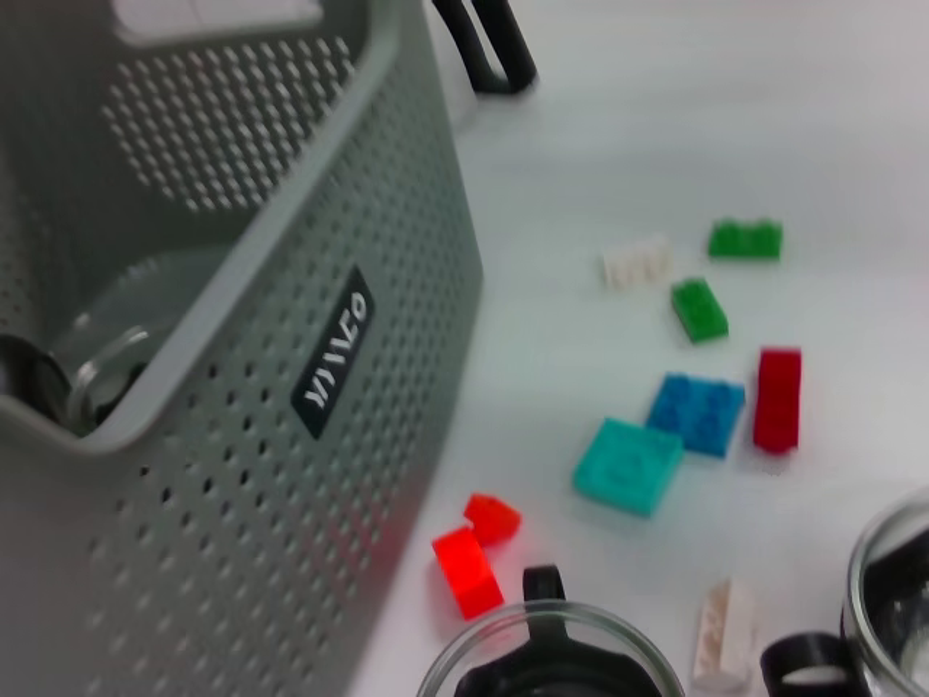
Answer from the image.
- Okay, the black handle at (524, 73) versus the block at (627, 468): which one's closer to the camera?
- the block
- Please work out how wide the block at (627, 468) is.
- 3 cm
